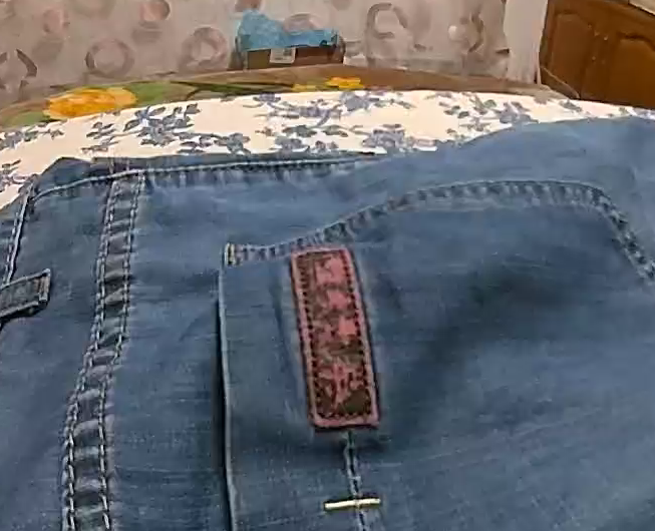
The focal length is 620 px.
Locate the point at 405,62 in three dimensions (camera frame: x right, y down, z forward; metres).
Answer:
(0.253, -0.725, 2.111)

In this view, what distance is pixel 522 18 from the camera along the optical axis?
2.148 meters

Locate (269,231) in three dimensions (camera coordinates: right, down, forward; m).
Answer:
(-0.017, -0.010, 0.184)

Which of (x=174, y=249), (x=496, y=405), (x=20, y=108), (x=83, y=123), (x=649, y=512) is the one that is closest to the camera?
(x=649, y=512)

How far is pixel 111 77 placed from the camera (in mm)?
1903

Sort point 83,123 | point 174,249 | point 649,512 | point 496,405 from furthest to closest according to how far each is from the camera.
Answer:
point 83,123 > point 174,249 > point 496,405 > point 649,512

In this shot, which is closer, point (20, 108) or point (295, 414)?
point (295, 414)

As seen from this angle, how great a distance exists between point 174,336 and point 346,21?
6.686ft

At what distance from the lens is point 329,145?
0.336 meters

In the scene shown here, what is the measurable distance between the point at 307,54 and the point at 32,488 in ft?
6.091

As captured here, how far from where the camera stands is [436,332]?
14.2cm

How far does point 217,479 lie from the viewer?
0.119 metres

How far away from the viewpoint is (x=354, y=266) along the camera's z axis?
0.502 feet

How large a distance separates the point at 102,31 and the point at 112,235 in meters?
1.915

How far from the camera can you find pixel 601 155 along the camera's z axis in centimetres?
19.7

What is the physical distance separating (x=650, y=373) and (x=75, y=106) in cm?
129.7

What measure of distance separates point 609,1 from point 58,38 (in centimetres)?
175.3

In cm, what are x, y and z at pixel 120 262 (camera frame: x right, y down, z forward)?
(-6.0, -0.3, 17.7)

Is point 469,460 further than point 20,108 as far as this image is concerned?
No

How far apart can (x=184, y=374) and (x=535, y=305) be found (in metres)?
0.086

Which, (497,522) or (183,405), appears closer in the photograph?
(497,522)

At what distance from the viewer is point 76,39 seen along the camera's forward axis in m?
1.799

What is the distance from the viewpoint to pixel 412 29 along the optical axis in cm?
205.9
